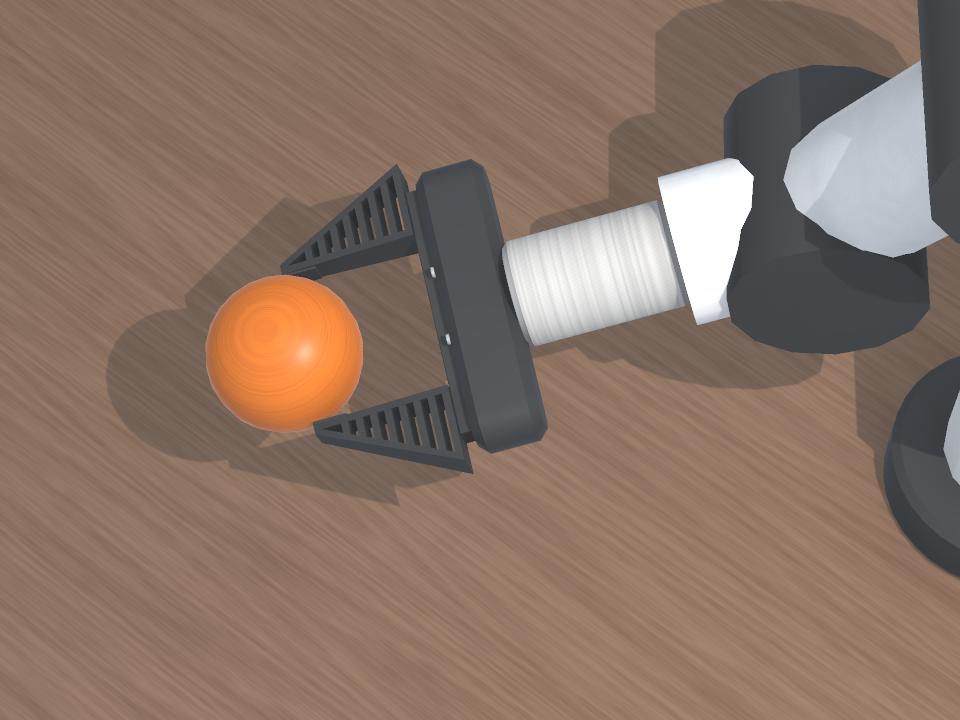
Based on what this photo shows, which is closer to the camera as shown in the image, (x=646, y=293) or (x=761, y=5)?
(x=646, y=293)

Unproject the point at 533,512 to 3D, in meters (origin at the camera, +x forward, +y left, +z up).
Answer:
(1.398, -0.027, -0.076)

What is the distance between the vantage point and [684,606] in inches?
54.13

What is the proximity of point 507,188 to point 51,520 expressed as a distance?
301 mm

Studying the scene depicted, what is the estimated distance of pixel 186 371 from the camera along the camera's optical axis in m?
1.432

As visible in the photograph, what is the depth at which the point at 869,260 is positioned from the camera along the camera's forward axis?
1.238 meters

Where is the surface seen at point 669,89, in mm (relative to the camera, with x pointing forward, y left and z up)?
(1528, -103, 147)

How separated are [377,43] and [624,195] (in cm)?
16.4

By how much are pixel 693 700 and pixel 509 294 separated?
0.720 ft

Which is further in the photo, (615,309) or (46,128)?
(46,128)

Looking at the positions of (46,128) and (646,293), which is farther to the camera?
(46,128)

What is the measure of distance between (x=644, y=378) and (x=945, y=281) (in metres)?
0.171

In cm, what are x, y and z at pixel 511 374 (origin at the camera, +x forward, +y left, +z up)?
(128.0, -1.4, -0.7)

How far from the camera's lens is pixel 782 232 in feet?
4.081

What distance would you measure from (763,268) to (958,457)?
178mm

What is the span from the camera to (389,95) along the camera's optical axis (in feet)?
4.990

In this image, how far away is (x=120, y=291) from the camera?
1.455 metres

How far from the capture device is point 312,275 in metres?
1.331

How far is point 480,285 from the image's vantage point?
51.04 inches

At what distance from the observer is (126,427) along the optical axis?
1.415 m

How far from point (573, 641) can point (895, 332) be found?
220 millimetres
